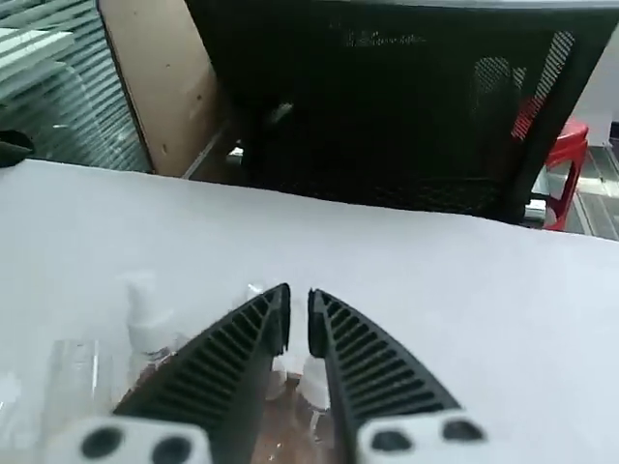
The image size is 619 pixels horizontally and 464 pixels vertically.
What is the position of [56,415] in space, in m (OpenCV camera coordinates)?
(-0.184, 0.129, 0.308)

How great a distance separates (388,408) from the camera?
0.283ft

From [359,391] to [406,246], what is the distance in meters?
0.369

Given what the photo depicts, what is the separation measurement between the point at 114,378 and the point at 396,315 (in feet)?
0.758

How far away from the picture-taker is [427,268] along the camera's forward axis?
1.399 feet

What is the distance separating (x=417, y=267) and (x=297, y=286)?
120 millimetres

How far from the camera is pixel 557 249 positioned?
0.448 m

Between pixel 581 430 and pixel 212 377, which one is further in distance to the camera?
pixel 581 430

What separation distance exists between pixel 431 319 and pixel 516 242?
147 mm

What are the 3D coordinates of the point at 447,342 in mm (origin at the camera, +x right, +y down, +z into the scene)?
(108, 92, 363)

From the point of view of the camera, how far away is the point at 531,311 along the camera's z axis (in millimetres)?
389

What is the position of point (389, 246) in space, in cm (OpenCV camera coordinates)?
(7.4, 1.5, 44.8)

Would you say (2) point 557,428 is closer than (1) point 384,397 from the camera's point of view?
No

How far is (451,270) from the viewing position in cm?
42.5

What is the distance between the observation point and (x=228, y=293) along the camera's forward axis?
0.393 m

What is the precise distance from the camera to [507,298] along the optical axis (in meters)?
0.400

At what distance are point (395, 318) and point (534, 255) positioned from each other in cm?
17.1

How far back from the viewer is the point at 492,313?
0.387m

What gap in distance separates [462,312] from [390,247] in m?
0.098

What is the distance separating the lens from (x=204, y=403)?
0.087 metres
